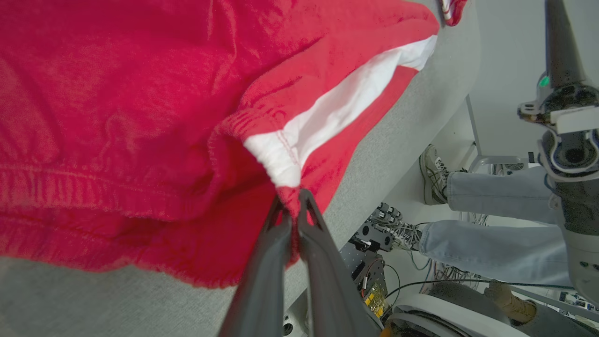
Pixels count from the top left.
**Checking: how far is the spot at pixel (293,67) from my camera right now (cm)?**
15.9 cm

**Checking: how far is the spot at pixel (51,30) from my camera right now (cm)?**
9.9 cm

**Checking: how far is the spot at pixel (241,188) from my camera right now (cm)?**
14.7 cm

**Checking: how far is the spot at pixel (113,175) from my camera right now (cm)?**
11.8 cm

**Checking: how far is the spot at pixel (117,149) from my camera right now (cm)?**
11.9 cm

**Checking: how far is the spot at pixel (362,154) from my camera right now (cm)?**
24.6 cm

